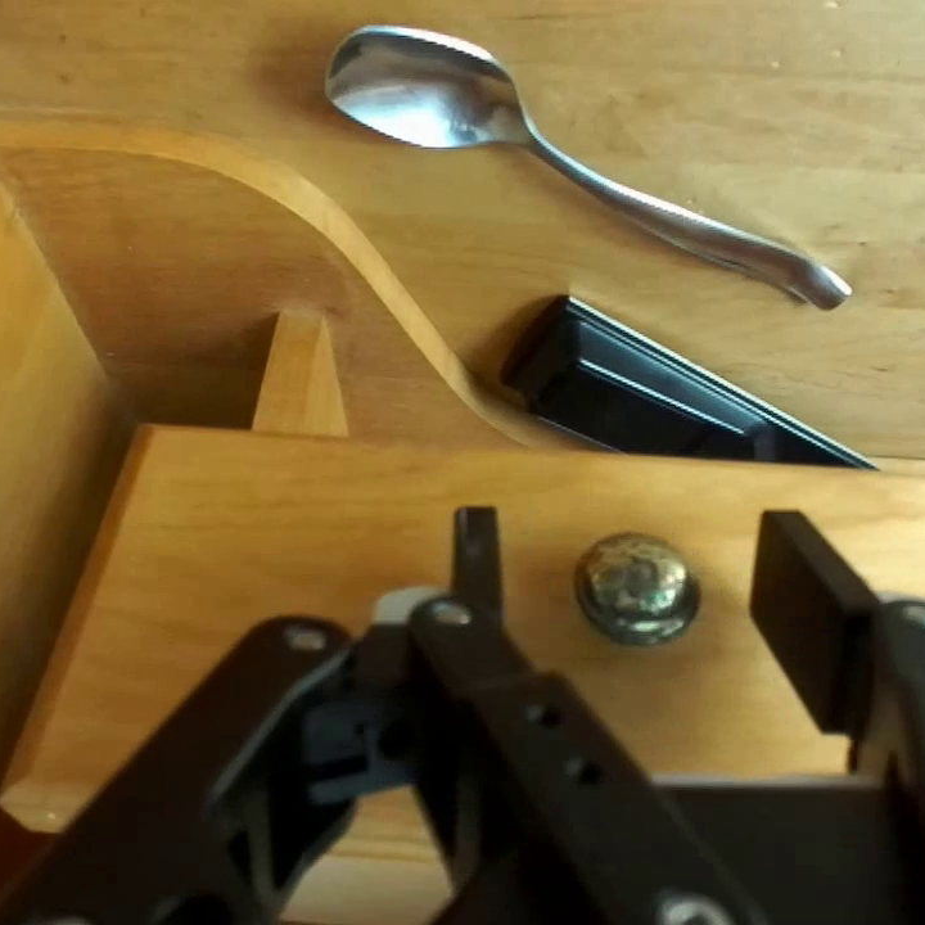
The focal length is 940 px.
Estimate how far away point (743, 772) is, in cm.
15.7
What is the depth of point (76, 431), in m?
0.382
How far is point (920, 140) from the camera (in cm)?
29.9
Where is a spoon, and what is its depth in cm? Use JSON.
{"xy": [434, 95], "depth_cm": 28.2}
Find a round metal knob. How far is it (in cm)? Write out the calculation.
Pixel: (639, 590)
Opposite edges: (577, 590), (698, 590)
Size in pixels = 698 − 577 = 121 px
True size ≈ 2.1 cm
Depth = focal length × true size ÷ size in pixels = 940 × 2.1 ÷ 121 = 16.3 cm
